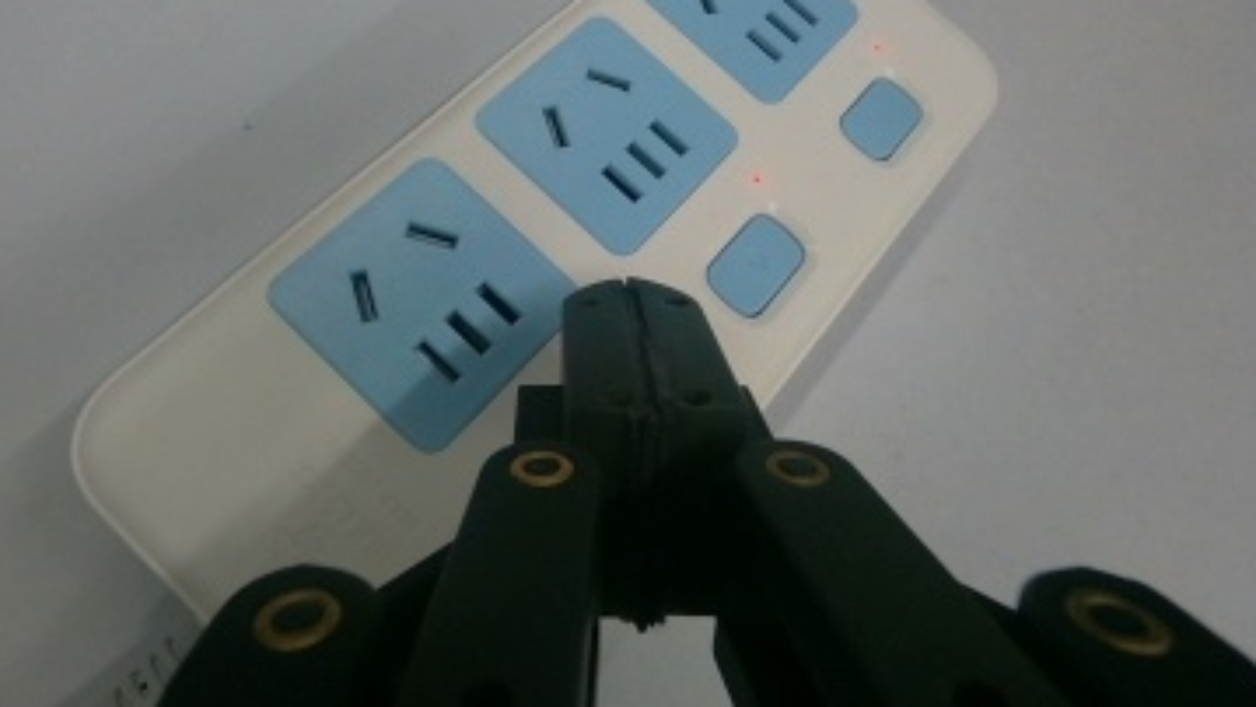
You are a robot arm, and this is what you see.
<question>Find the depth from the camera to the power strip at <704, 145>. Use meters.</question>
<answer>The depth is 0.130 m.</answer>
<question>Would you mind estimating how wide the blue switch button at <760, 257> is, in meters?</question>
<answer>Best guess: 0.011 m.</answer>
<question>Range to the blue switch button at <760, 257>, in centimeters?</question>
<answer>Looks like 12.6 cm.</answer>
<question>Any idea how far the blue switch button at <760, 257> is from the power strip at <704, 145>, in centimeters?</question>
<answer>Straight line: 2.2 cm.</answer>
